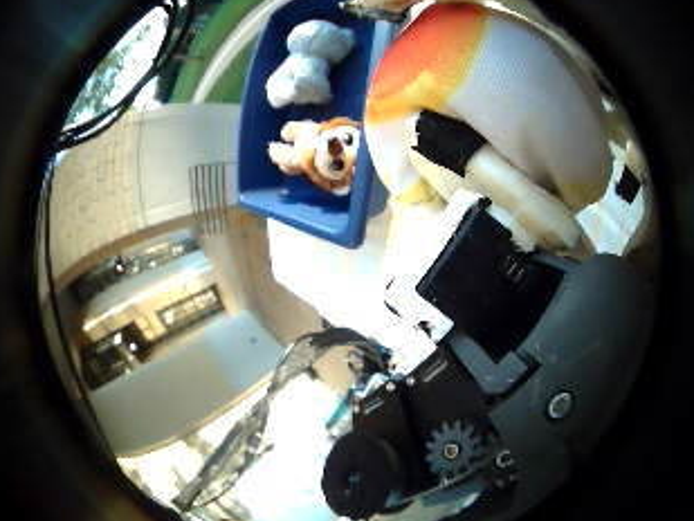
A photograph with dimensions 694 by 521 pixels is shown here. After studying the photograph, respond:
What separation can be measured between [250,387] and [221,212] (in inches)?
120.69

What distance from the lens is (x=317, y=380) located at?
106.09 inches

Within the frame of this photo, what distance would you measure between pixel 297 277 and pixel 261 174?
0.23 metres

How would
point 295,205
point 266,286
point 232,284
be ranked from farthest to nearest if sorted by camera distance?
point 232,284
point 266,286
point 295,205

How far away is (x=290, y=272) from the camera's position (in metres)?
0.40

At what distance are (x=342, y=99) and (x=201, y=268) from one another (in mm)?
5915

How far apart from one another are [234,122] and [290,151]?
4.503 ft

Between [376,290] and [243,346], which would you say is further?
[243,346]

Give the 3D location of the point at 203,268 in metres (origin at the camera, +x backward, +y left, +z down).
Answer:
(-4.185, 4.329, 0.290)

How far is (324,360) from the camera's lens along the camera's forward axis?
7.525 feet

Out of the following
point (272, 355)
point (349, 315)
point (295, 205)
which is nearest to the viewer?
point (295, 205)

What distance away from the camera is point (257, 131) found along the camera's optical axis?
207 millimetres

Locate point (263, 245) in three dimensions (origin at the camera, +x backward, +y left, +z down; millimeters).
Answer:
(-2131, 1105, -187)

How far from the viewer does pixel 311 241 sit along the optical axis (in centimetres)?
31.5

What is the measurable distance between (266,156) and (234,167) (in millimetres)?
1194

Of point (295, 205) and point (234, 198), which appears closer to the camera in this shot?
point (295, 205)

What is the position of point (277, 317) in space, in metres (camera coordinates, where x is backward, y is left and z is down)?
(-2.705, 1.173, 0.979)

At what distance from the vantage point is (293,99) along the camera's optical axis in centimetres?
14.9

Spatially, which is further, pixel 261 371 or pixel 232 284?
pixel 232 284

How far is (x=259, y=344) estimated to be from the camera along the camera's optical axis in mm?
3172

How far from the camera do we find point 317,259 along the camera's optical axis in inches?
12.66

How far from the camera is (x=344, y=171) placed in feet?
0.56

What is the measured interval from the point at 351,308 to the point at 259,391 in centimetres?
335.9
